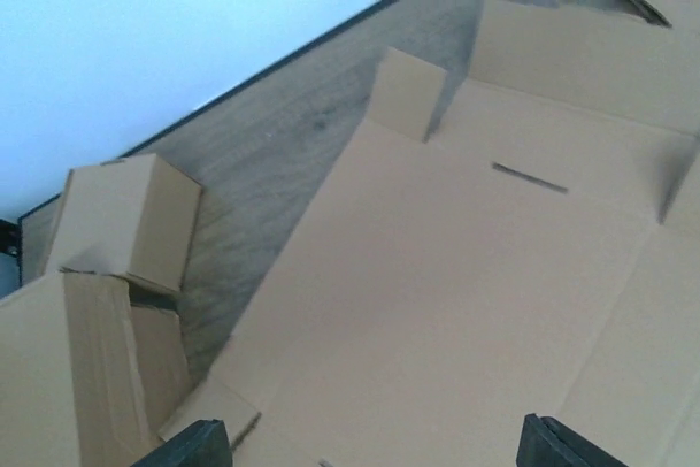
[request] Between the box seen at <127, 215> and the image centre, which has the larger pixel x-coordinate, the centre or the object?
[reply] the centre
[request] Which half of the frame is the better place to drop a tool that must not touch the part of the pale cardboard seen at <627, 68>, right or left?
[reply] left
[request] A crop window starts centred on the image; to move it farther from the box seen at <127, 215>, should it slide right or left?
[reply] right
